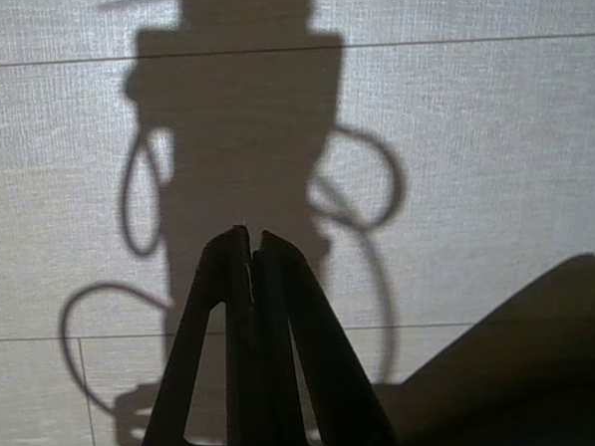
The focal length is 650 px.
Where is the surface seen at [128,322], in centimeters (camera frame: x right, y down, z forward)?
(-12.5, 7.3, 46.3)

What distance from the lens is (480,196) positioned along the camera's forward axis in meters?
0.466

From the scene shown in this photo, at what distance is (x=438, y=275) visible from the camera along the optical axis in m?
0.480

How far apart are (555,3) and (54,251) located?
14.09 inches

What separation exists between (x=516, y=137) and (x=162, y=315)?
10.56 inches

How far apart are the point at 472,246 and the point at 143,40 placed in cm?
26.3

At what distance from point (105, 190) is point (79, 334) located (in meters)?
0.114

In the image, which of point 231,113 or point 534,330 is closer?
point 231,113

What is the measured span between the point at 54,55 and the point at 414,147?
0.240 meters

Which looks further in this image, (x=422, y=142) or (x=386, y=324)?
(x=386, y=324)

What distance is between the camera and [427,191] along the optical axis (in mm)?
460

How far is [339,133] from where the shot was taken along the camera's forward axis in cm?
44.0

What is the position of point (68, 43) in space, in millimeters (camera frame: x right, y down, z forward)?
(-145, -113, 401)

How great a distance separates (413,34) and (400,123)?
0.180 feet

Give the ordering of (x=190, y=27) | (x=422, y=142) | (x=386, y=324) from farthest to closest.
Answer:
1. (x=386, y=324)
2. (x=422, y=142)
3. (x=190, y=27)

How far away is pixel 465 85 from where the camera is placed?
44.1 cm

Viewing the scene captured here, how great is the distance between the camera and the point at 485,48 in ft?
1.430

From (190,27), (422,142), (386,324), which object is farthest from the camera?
(386,324)

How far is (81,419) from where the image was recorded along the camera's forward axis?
1.592 feet

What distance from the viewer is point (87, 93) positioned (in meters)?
0.411

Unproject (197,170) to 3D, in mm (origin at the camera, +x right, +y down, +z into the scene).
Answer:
(-68, -35, 436)

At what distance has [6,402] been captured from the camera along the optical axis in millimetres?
473
